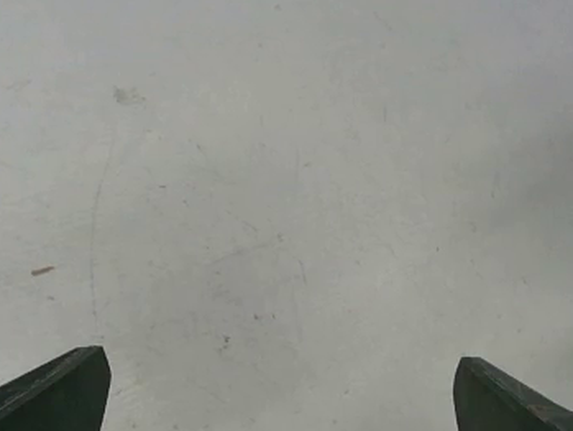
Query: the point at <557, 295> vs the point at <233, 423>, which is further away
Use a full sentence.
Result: Looking at the point at <557, 295> and the point at <233, 423>, the one further back is the point at <557, 295>.
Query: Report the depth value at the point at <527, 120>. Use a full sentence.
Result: The distance between the lens and the point at <527, 120> is 0.528 m.
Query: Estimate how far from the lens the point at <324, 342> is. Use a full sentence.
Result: The camera sees the point at <324, 342> at a depth of 0.401 m.
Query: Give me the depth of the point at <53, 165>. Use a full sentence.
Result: Relative to the camera, the point at <53, 165> sits at a depth of 0.399 m.
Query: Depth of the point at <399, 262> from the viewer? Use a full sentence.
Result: The camera sees the point at <399, 262> at a depth of 0.440 m.
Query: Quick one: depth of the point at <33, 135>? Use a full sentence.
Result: Measured from the camera, the point at <33, 135> is 0.403 m away.
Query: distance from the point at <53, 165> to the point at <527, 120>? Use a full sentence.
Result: The distance separating the point at <53, 165> and the point at <527, 120> is roughly 0.363 m.
